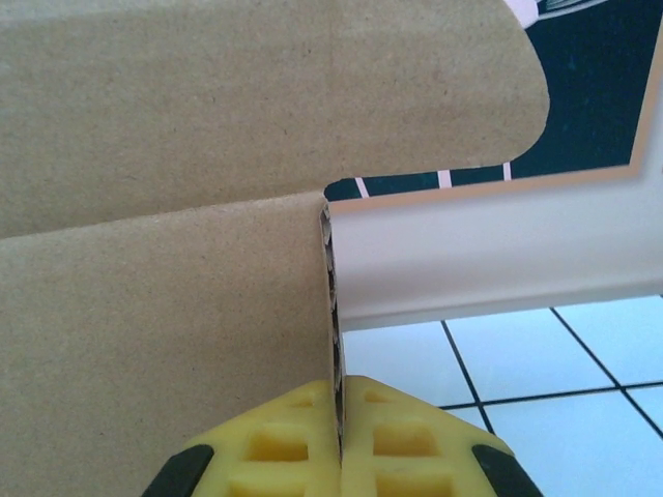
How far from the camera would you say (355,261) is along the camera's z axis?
1.280 ft

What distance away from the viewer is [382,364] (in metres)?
0.33

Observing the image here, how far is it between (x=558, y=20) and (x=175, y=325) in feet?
1.14

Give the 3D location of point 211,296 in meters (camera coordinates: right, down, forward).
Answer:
(-0.034, 0.012, 0.117)

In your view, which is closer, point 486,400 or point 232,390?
point 232,390

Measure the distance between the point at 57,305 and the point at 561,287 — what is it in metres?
0.41

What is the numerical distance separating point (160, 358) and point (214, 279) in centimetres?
3.2

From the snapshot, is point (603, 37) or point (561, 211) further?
point (561, 211)

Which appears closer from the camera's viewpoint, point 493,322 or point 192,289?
point 192,289

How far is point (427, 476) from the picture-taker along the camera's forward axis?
0.06 m

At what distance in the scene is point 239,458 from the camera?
0.06 metres

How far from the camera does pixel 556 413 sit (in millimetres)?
273

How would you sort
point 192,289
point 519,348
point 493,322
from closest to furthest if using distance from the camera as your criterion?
point 192,289 → point 519,348 → point 493,322

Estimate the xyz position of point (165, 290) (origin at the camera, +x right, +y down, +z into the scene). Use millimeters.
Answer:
(-48, 11, 117)

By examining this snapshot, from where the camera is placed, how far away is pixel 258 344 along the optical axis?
11.9 cm

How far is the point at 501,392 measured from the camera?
11.60 inches

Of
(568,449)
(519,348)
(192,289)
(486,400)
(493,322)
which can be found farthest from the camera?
(493,322)

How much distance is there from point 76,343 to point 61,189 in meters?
0.05

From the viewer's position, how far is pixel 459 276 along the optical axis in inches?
15.73

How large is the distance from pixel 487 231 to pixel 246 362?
31.5 cm

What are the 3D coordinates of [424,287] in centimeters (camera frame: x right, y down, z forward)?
(9.1, 3.4, 40.3)

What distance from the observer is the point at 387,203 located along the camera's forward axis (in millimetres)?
366
